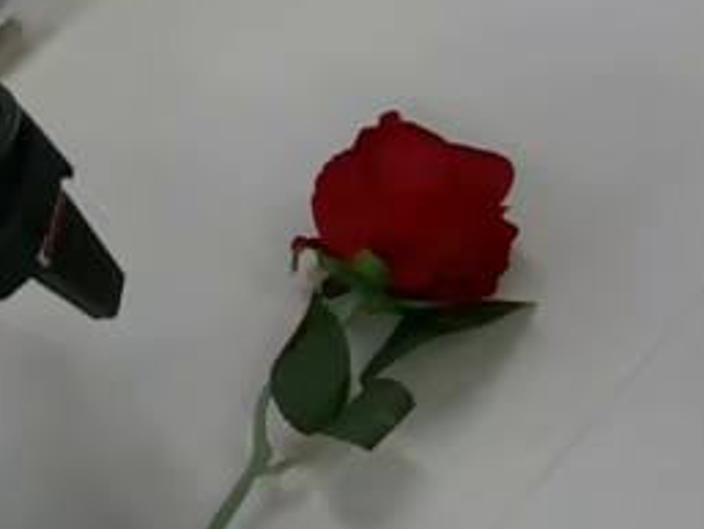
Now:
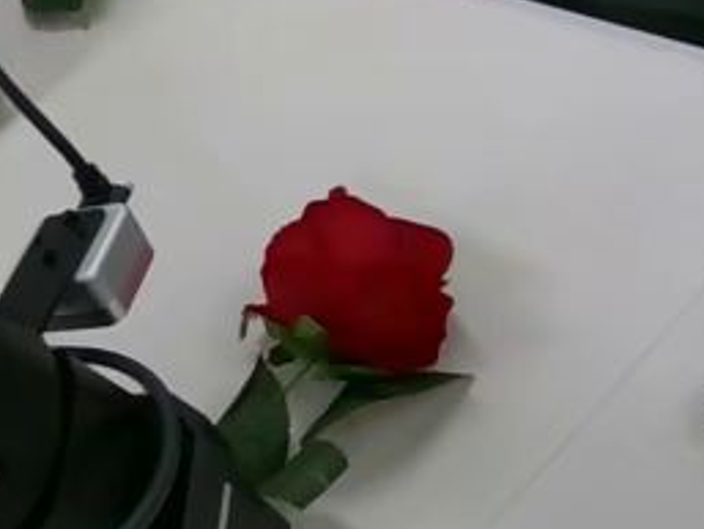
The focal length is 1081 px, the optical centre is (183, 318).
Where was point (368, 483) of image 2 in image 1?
[433, 419]
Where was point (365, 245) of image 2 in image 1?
[425, 172]
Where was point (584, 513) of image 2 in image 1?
[661, 444]
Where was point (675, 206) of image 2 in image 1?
out of view
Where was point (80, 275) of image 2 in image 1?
moved
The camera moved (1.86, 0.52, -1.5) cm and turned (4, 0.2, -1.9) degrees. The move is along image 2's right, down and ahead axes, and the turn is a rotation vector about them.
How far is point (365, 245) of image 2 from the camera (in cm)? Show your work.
Match in image 1: (425, 172)
Lens distortion: small
Corrected for the turn = (425, 172) rotated by (-4, -0.2, 1.9) degrees = (423, 256)
Shift in x = 423 - 365 = 58 px
Pixels from centre = 423 - 183 = 240 px
Depth = (focal length * move right - pixels from centre * move ahead) / shift = (1081 * 1.86 - 240 * (-1.5)) / 58 = (2010.66 - (-360)) / 58 = 2370.66 / 58 = 40.9 cm
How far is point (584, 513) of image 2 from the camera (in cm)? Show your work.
Match in image 1: (661, 444)
Lens distortion: small
Corrected for the turn = (661, 444) rotated by (-4, -0.2, 1.9) degrees = (656, 537)
Shift in x = 656 - 584 = 72 px
Pixels from centre = 656 - 183 = 473 px
Depth = (focal length * move right - pixels from centre * move ahead) / shift = (1081 * 1.86 - 473 * (-1.5)) / 72 = (2010.66 - (-709.5)) / 72 = 2720.16 / 72 = 37.8 cm
